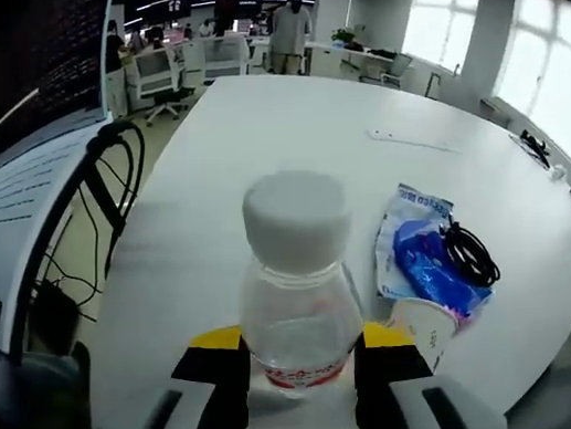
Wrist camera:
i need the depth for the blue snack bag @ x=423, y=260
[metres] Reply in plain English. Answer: About 0.24 metres from the camera.
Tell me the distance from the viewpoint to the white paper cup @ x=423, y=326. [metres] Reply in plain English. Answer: Estimated at 0.14 metres.
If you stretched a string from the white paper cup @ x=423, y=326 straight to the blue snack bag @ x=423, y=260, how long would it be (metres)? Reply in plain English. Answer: Somewhere around 0.12 metres.
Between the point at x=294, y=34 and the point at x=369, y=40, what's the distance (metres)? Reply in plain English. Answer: They're about 3.31 metres apart.
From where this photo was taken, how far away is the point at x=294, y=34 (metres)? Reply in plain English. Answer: Depth: 2.02 metres.
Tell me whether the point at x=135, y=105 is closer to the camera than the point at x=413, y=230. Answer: No
